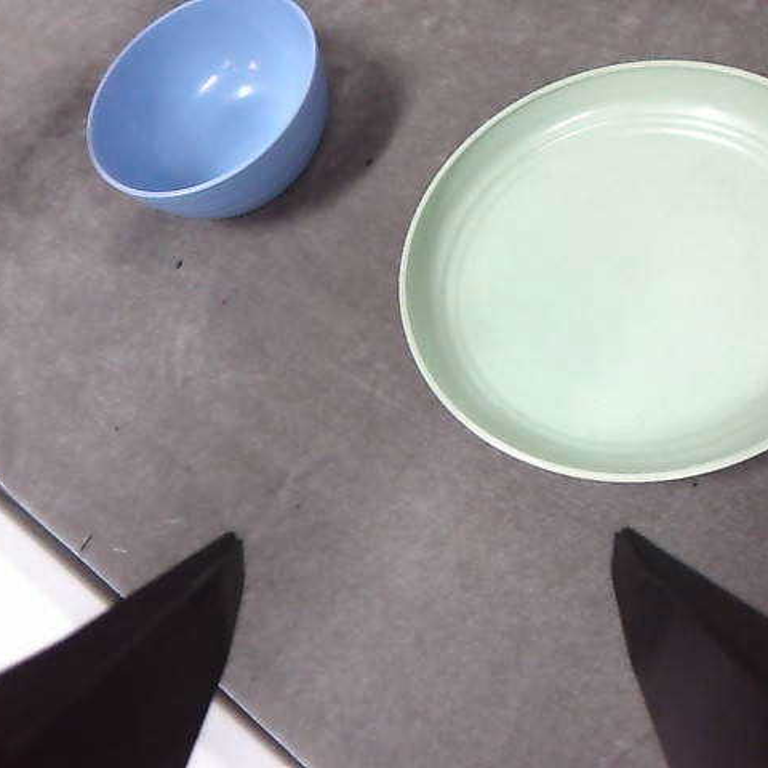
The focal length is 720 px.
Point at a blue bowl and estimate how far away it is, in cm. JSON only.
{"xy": [207, 120], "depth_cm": 44.3}
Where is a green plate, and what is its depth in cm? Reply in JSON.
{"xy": [650, 264], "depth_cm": 32.6}
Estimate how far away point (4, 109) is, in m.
0.516
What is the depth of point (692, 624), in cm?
9.1
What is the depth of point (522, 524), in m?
0.303
